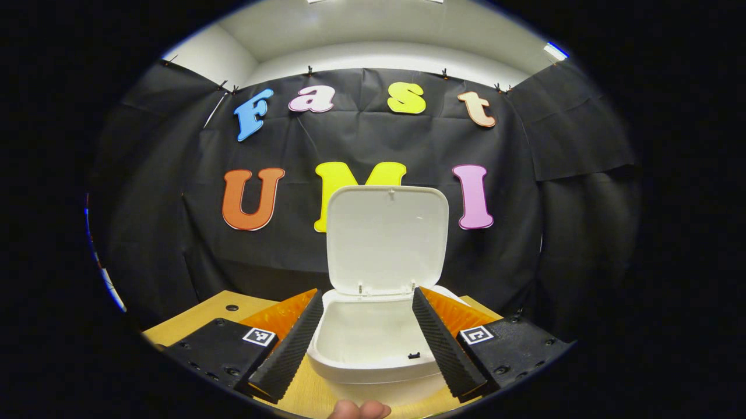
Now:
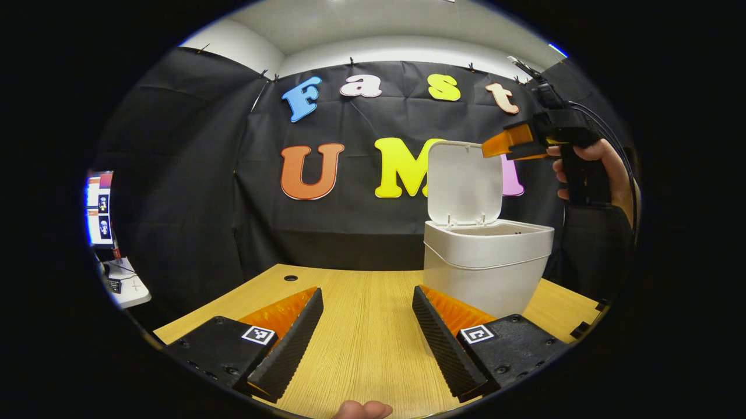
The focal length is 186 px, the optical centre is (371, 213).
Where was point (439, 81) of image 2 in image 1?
[402, 90]
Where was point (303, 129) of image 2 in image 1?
[248, 149]
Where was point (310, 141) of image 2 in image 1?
[253, 164]
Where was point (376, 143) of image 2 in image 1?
[318, 168]
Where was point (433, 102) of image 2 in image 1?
[391, 116]
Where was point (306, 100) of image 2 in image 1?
[254, 116]
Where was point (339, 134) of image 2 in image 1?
[282, 156]
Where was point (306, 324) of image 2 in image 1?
on the gripper
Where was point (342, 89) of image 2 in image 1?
[292, 104]
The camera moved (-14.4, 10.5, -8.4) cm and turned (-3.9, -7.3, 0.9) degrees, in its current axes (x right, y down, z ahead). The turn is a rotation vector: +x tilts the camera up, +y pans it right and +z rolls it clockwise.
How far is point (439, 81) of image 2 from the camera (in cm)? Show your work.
In image 1: (402, 90)
Lens distortion: too large to triangulate
Depth by eye ≈ 72.3 cm
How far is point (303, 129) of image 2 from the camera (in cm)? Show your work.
In image 1: (248, 149)
Lens distortion: too large to triangulate
Depth by eye ≈ 78.3 cm
